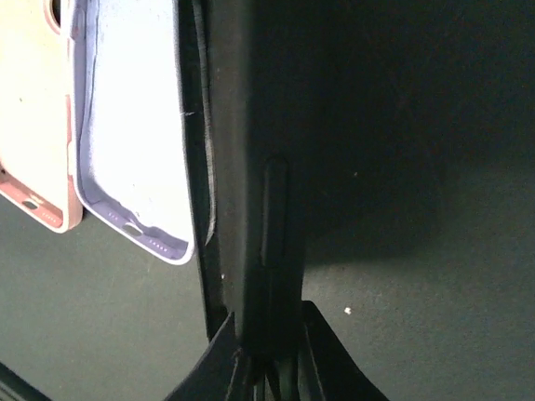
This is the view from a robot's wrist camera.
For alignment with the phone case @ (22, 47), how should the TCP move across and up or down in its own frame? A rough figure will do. 12 cm left, 6 cm up
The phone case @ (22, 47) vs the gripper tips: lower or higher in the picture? higher
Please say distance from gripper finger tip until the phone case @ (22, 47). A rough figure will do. 18 cm
